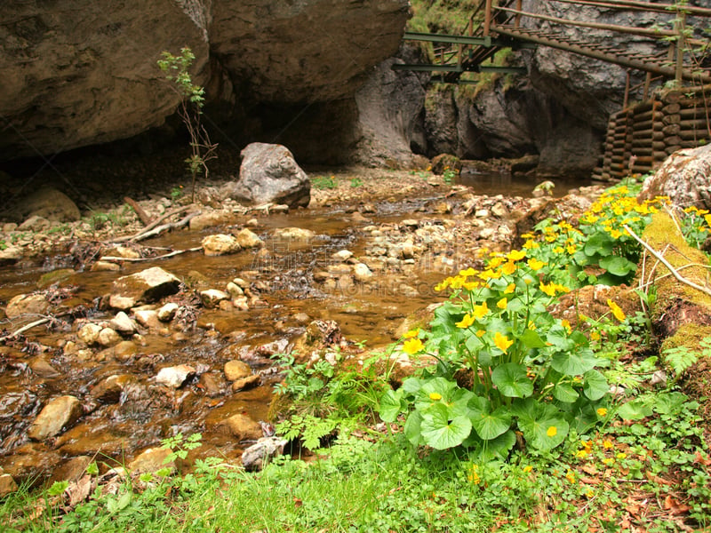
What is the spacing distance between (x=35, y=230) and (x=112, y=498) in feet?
20.4

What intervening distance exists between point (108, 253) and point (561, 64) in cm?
1366

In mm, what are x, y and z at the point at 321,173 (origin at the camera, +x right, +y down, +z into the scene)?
(-1098, -2982, 13195)

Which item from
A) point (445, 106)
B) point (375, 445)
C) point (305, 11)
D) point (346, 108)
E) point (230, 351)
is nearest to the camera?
point (375, 445)

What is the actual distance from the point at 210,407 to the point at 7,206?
6830 mm

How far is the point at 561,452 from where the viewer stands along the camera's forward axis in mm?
1447

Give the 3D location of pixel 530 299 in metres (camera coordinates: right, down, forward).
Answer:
(0.72, 0.14, 1.69)

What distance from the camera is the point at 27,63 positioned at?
18.3 ft

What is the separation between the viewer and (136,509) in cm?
140

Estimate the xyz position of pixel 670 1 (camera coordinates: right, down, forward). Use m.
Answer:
(8.47, -7.13, 11.05)

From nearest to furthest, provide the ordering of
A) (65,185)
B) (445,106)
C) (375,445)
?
1. (375,445)
2. (65,185)
3. (445,106)

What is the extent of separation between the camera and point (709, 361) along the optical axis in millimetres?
1445

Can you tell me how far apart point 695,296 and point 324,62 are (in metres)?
11.7

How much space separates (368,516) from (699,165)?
454 centimetres

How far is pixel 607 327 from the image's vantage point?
166cm

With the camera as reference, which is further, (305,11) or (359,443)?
(305,11)

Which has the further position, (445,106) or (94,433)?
(445,106)

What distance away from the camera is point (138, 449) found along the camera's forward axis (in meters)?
2.05

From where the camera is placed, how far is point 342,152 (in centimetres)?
1561

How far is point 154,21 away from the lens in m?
6.40

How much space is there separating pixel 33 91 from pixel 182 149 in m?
5.25

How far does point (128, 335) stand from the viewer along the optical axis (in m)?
3.21

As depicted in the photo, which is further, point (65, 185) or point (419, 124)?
point (419, 124)
